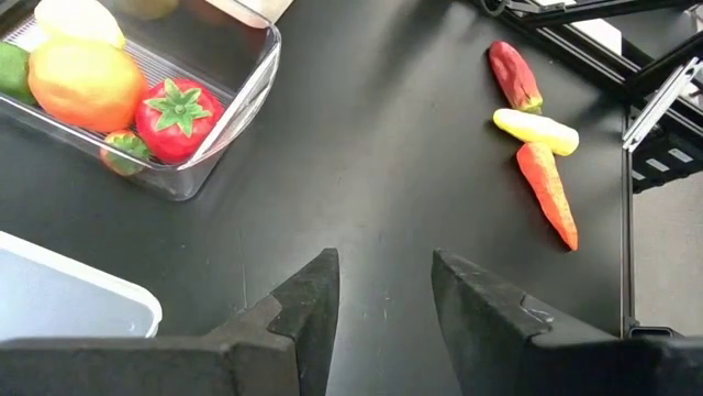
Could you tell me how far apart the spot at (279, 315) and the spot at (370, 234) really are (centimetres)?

30.1 cm

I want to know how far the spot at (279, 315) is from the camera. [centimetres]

6.6 cm

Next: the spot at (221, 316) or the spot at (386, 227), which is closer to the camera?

the spot at (221, 316)

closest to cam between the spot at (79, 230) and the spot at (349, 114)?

the spot at (79, 230)

